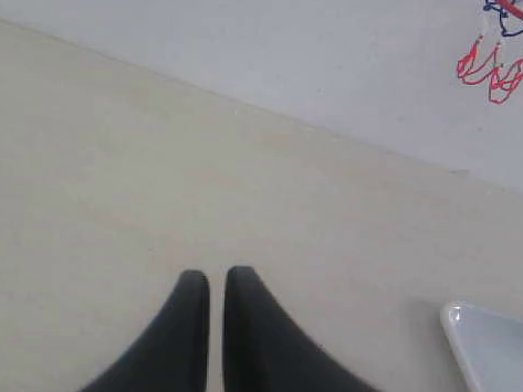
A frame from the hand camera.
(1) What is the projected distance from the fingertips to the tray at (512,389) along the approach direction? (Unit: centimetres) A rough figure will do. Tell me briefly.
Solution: About 23 centimeters.
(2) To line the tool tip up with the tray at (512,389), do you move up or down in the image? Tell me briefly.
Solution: Down, in its own frame.
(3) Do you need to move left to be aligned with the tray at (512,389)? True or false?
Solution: False.
